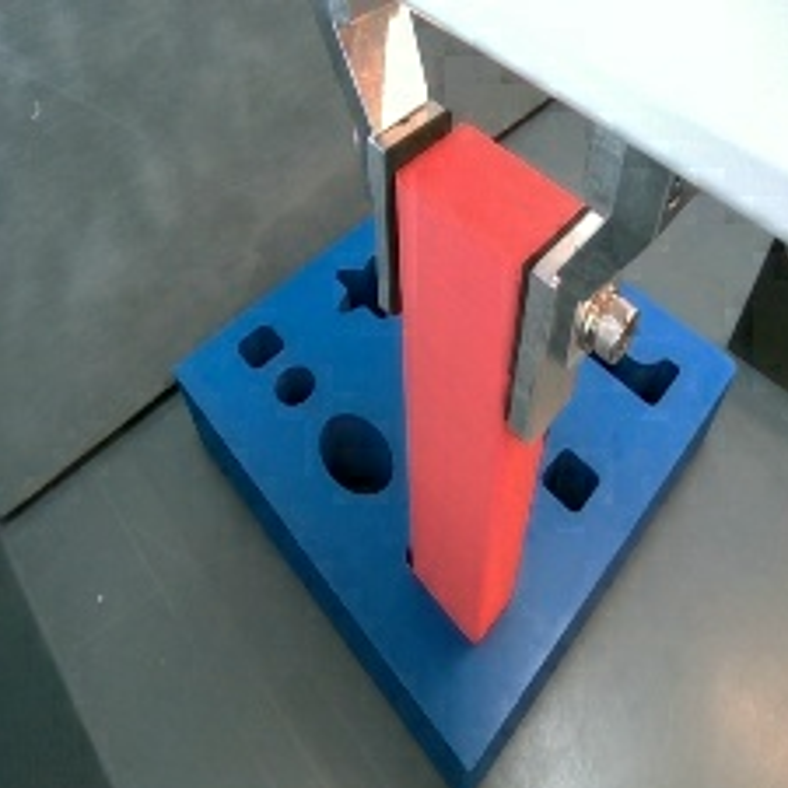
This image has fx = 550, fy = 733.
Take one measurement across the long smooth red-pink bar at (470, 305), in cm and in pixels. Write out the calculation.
Actual size ~ 13.9 cm
Edge pixels: (426, 582), (496, 146)
Size in the image = sqrt((496 - 426)**2 + (582 - 146)**2) = 442 px
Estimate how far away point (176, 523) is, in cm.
31.9
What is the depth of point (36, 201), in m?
0.317
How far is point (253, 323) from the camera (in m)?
0.322
